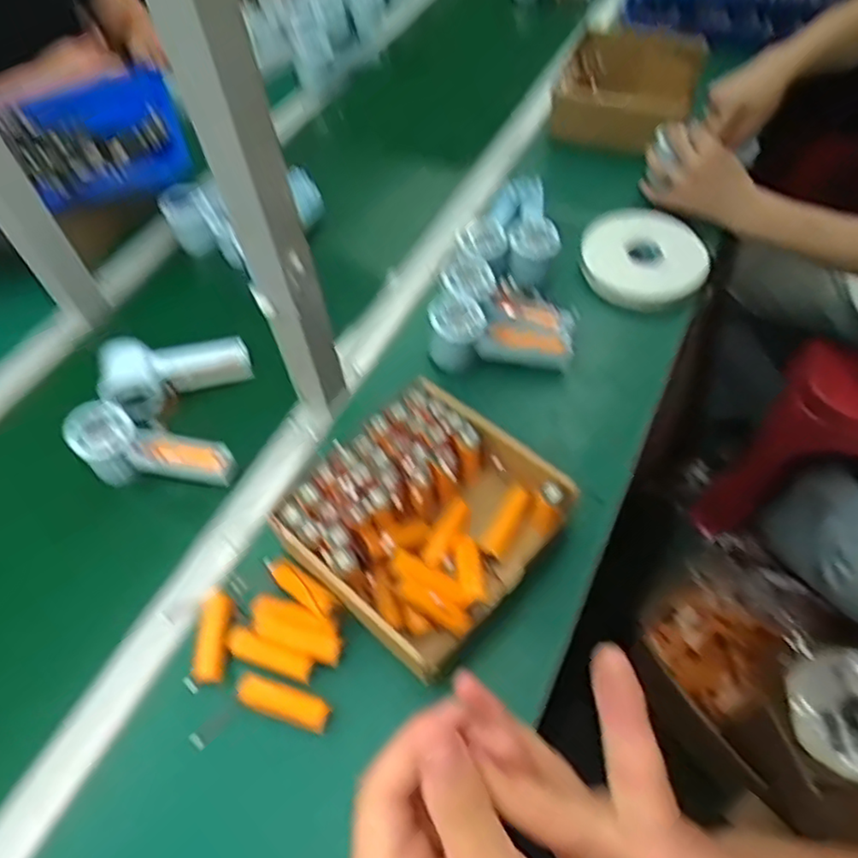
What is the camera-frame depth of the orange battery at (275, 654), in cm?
53.4
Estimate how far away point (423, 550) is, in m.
0.527
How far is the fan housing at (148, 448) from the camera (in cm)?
64.1
